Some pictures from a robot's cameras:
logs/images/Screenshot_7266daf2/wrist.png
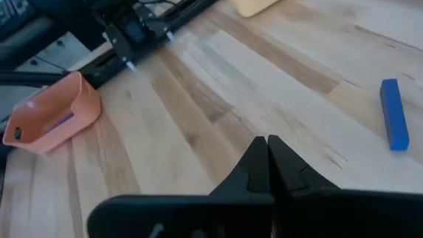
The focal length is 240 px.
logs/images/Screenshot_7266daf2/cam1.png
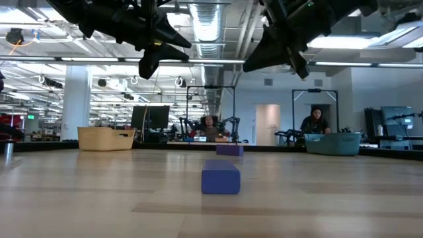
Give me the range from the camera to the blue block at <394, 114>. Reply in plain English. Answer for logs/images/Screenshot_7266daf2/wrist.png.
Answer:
The distance between the lens and the blue block at <394, 114> is 9.7 inches.
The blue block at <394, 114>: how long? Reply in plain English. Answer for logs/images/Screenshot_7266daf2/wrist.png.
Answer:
The true length of the blue block at <394, 114>, not its pixel size, is 3.1 inches.
